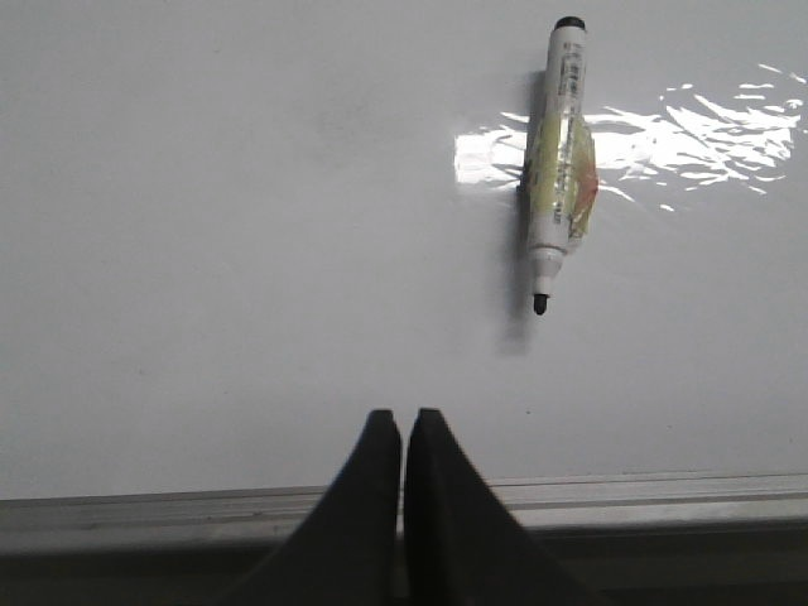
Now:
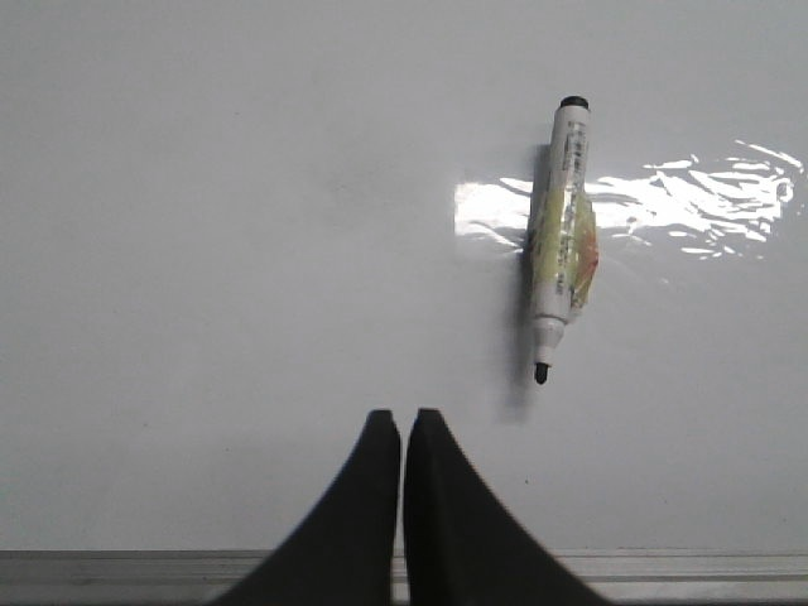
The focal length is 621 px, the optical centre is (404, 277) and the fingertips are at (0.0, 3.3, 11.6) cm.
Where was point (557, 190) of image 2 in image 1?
[553, 116]
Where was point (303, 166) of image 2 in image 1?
[289, 104]
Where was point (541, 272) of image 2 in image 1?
[538, 202]
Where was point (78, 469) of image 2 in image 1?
[77, 418]
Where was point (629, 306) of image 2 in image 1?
[630, 234]
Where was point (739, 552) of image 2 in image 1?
[745, 472]
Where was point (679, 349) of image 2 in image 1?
[682, 275]
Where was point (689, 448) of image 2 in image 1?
[693, 374]
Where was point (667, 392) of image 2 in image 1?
[670, 318]
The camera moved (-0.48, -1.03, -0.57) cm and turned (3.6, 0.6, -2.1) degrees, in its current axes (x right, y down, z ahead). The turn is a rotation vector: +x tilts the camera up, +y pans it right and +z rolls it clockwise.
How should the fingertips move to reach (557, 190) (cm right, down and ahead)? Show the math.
In image 1: (553, 116)
Lens distortion: small
Without the rotation = (553, 116) rotated by (-3.6, -0.6, 2.1) degrees = (549, 163)
Parallax in y = 163 - 190 = -27 px
Pixels from centre = 163 - 277 = -114 px
Depth = (focal length · move down - pixels from centre · move ahead) / parallax = (621 · (-1.03) - (-114) · (-0.57)) / (-27) = (-639.63 - 64.98) / (-27) = -704.61 / (-27) = 26.1 cm
Right of the camera = (x - centre x) · depth / focal length = (557 - 404) · 26.1 / 621 = 6.4 cm
Down from the camera = (y - centre y) · depth / focal length = (190 - 277) · 26.1 / 621 = -3.7 cm
Offset = (right, down, depth) - fingertips = (6.4, -3.7, 26.1) - (0.0, 3.3, 11.6) = (6.4, -7.0, 14.5) cm
Would closing now pinch that exact spot? no
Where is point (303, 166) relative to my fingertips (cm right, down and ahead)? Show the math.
In image 1: (289, 104)
Lens distortion: small
Without the rotation = (289, 104) rotated by (-3.6, -0.6, 2.1) degrees = (290, 141)
Parallax in y = 141 - 166 = -25 px
Pixels from centre = 141 - 277 = -136 px
Depth = (focal length · move down - pixels from centre · move ahead) / parallax = (621 · (-1.03) - (-136) · (-0.57)) / (-25) = (-639.63 - 77.52) / (-25) = -717.15 / (-25) = 28.7 cm
Right of the camera = (x - centre x) · depth / focal length = (303 - 404) · 28.7 / 621 = -4.7 cm
Down from the camera = (y - centre y) · depth / focal length = (166 - 277) · 28.7 / 621 = -5.1 cm
Offset = (right, down, depth) - fingertips = (-4.7, -5.1, 28.7) - (0.0, 3.3, 11.6) = (-4.7, -8.4, 17.1) cm
Would closing now pinch that exact spot? no
